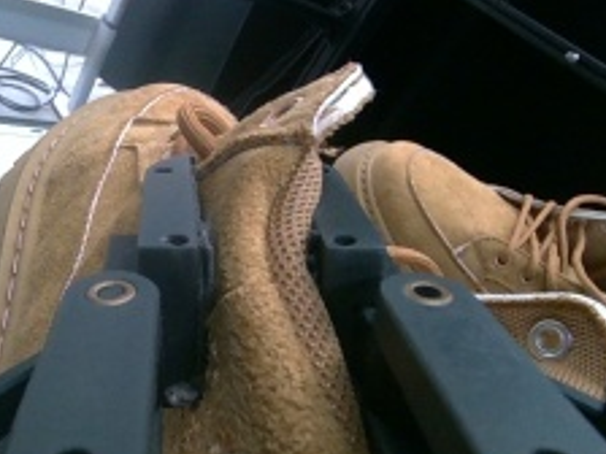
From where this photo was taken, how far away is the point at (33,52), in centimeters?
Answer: 221.3
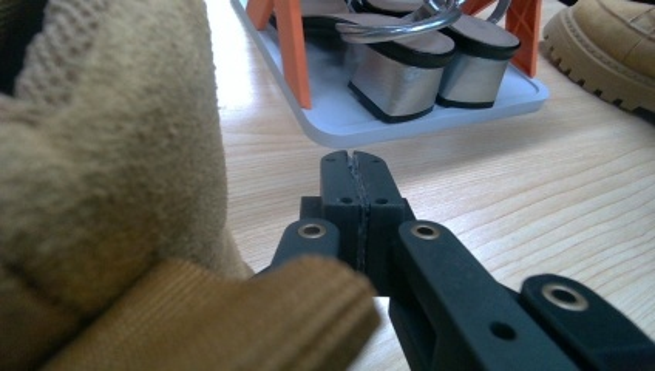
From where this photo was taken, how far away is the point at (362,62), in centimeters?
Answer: 23.6
